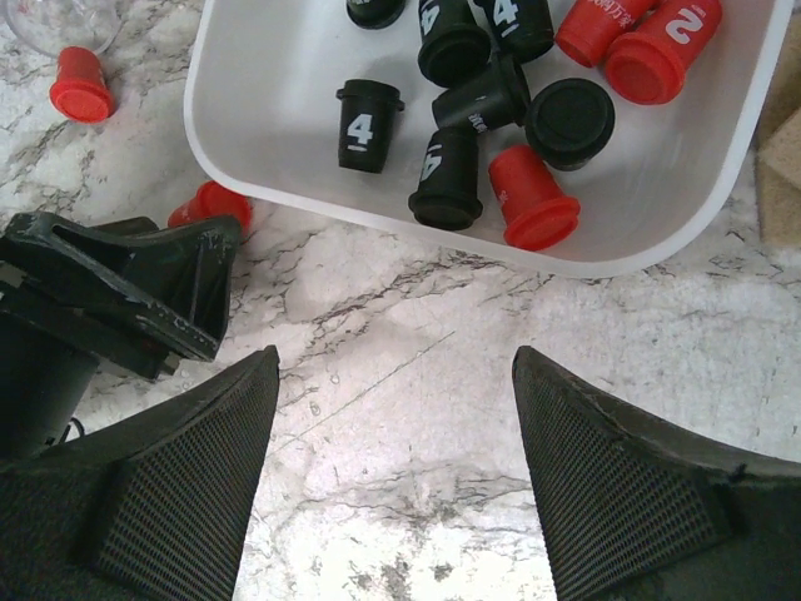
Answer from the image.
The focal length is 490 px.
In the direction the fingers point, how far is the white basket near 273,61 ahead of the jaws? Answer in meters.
approx. 0.21 meters
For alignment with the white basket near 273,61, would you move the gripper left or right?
left
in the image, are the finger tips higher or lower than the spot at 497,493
higher
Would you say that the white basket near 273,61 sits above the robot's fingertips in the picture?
yes
